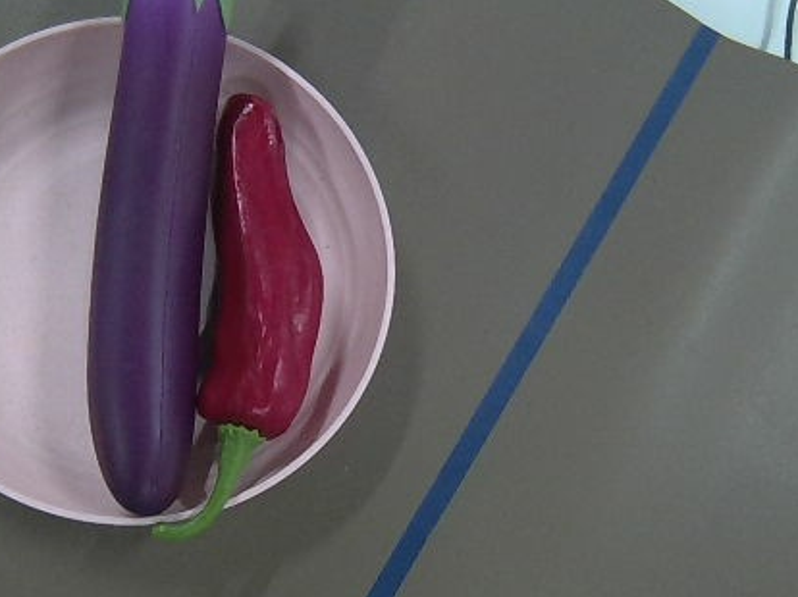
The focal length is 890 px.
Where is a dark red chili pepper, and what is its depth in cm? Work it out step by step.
Pixel: (272, 285)
Endpoints: (225, 504), (283, 139)
Apparent span = √((283 − 225)² + (504 − 139)²) = 370 px
Actual span ≈ 14.4 cm
Distance from the camera = focal length × actual span / apparent span = 890 × 14.4 / 370 = 34.6 cm
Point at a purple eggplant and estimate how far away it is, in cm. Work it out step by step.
Pixel: (160, 139)
Endpoints: (97, 235), (203, 244)
Apparent span = √((203 − 97)² + (244 − 235)²) = 106 px
Actual span ≈ 3.7 cm
Distance from the camera = focal length × actual span / apparent span = 890 × 3.7 / 106 = 31.1 cm
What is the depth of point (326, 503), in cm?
37.2
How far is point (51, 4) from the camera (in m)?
0.375
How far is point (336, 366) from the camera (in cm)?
36.5
